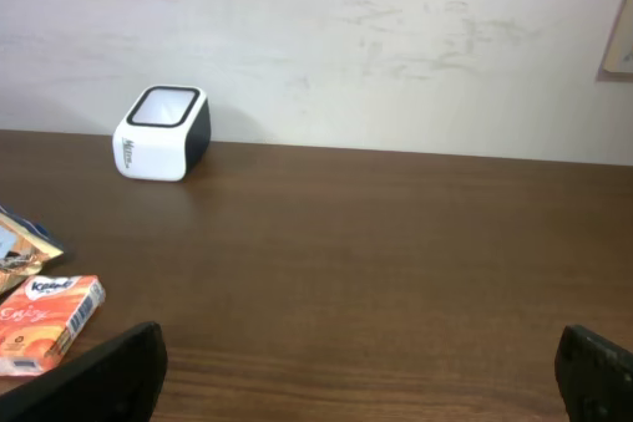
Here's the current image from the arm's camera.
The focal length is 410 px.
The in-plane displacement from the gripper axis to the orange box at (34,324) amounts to 21.9 centimeters to the left and 11.8 centimeters down.
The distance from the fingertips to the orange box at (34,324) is 28.3 centimeters.
